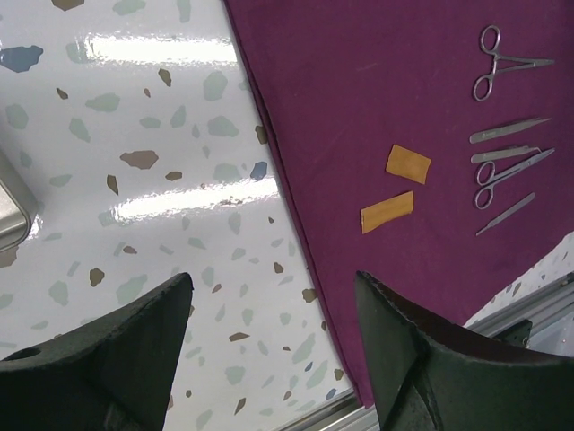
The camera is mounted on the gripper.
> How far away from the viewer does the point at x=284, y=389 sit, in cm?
It's 34.0 cm away.
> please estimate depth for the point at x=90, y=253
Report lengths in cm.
Somewhere near 21.3 cm.
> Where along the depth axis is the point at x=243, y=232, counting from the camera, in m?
Close to 0.262 m.
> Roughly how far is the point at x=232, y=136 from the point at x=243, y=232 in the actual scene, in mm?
I'd say 71 mm.
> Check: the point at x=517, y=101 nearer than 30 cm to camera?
nope
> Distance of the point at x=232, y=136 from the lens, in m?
It's about 0.235 m away.
